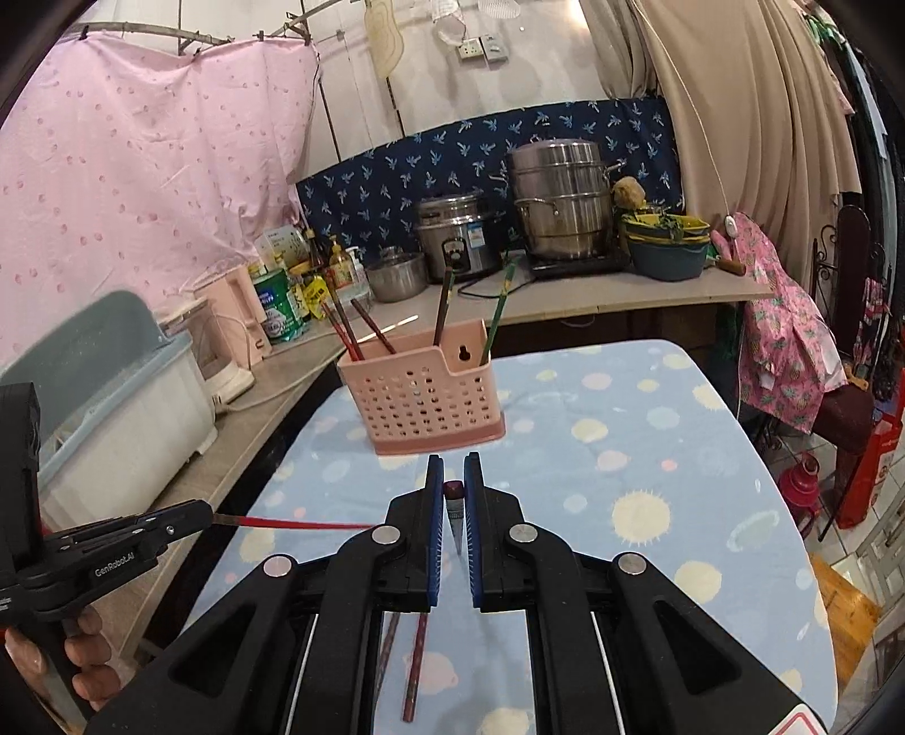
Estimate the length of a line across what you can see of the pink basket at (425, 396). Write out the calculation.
Physical size ~ 18.1 cm
Edges: (356, 405), (493, 377)
Size in pixels = sqrt((493 - 356)**2 + (405 - 377)**2) = 140 px
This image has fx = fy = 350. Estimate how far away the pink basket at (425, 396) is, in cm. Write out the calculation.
Distance = focal length * physical size / size in pixels = 350 * 18.1 / 140 = 45.3 cm
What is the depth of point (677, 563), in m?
0.234
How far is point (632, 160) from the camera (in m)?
0.907
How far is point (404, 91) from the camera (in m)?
1.001
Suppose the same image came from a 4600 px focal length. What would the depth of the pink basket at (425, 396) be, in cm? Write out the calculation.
Distance = focal length * physical size / size in pixels = 4600 * 18.1 / 140 = 594.7 cm
